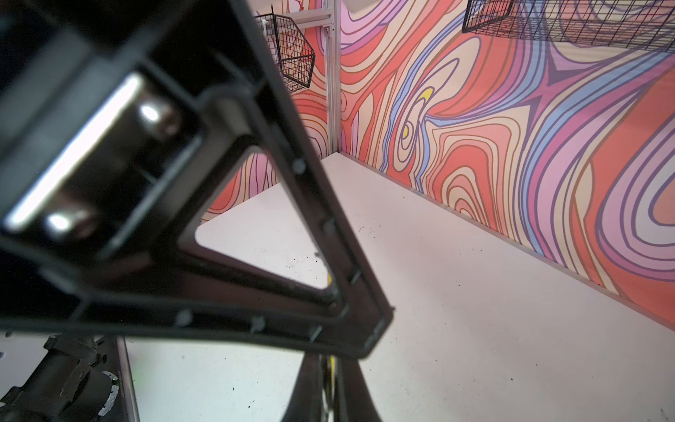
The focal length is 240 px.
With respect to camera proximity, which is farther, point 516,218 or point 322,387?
point 516,218

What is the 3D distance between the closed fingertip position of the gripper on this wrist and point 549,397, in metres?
0.45

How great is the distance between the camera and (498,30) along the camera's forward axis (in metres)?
0.43

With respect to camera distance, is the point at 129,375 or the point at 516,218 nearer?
the point at 129,375

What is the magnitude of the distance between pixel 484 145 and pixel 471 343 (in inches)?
15.13

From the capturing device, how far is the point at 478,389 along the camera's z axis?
0.35 metres

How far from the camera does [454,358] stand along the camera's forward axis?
0.38 m

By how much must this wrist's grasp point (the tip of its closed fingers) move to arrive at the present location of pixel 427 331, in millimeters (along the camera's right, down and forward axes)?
(180, 146, 313)

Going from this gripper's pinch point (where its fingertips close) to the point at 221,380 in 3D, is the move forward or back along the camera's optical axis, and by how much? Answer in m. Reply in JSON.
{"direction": "forward", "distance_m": 0.280}

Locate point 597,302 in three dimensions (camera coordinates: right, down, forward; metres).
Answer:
(0.498, 0.156, 0.428)

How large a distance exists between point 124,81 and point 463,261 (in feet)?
1.92

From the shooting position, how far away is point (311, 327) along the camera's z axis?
63 mm

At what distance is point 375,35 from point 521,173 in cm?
46.4

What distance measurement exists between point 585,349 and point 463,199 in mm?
337

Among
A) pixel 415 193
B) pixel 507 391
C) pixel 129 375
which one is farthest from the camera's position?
pixel 415 193

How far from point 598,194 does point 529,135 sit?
0.15 m

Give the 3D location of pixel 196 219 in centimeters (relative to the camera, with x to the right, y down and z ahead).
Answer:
(-3.7, 0.2, 6.8)

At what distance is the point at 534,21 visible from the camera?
15.41 inches

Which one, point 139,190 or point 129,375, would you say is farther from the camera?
point 129,375

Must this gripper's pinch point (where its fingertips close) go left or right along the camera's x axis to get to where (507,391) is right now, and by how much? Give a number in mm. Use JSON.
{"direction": "right", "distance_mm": 268}

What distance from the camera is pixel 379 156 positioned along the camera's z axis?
0.77 m

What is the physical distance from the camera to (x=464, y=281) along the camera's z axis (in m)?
0.47

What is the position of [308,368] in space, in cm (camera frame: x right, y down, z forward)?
(-0.5, 4.6, 7.3)

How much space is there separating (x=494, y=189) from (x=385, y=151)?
0.31 meters

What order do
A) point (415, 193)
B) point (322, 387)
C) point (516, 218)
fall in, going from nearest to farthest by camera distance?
point (322, 387), point (516, 218), point (415, 193)

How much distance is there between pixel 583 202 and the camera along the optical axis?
0.44 metres

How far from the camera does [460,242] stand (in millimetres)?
540
